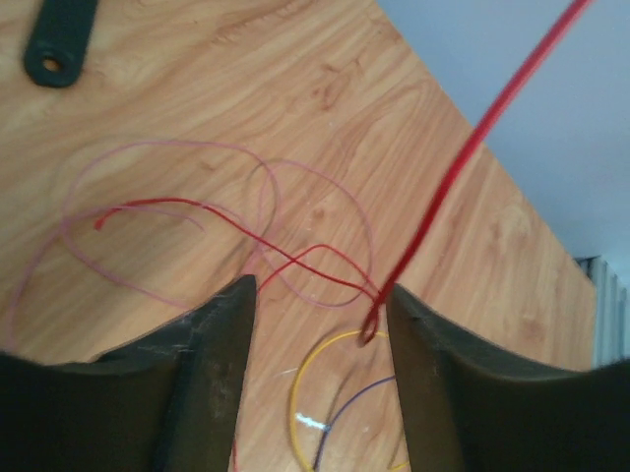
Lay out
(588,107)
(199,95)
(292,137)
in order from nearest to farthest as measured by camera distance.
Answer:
(199,95) → (292,137) → (588,107)

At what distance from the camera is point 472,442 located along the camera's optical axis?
0.061m

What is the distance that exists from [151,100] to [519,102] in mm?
426

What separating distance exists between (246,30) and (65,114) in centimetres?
15.0

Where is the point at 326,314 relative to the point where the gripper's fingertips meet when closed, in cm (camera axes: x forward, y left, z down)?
(10.4, -0.4, 3.1)

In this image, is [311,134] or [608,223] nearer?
[311,134]

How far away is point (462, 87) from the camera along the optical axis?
0.488 meters

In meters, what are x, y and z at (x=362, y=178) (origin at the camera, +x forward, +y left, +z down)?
(0.313, -0.034, -0.050)

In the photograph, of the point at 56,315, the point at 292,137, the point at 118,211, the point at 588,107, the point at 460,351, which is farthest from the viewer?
the point at 588,107

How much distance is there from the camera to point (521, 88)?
0.440m

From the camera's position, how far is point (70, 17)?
206mm

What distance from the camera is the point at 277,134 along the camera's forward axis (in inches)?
10.82

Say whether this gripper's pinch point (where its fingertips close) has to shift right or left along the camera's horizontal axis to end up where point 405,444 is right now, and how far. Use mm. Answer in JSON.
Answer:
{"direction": "right", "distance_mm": 22}

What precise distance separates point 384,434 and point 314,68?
0.283 meters

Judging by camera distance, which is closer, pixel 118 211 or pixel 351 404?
pixel 118 211

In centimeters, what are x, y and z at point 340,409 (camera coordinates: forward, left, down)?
(23.8, -1.2, 10.6)

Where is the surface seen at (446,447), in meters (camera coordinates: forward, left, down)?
(0.068, -0.022, 0.037)

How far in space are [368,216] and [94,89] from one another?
198 millimetres

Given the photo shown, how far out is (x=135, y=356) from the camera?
74 millimetres

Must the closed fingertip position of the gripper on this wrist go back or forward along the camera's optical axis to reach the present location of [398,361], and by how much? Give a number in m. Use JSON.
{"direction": "back", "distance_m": 0.042}

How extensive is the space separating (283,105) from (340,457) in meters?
0.241

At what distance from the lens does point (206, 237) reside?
8.71 inches

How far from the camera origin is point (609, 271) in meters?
0.573

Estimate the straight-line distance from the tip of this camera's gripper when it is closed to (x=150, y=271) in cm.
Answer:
10.0

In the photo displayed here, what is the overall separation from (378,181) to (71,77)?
0.221 m

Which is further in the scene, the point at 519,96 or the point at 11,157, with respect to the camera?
the point at 519,96

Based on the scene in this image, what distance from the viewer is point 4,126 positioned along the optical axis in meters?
0.179
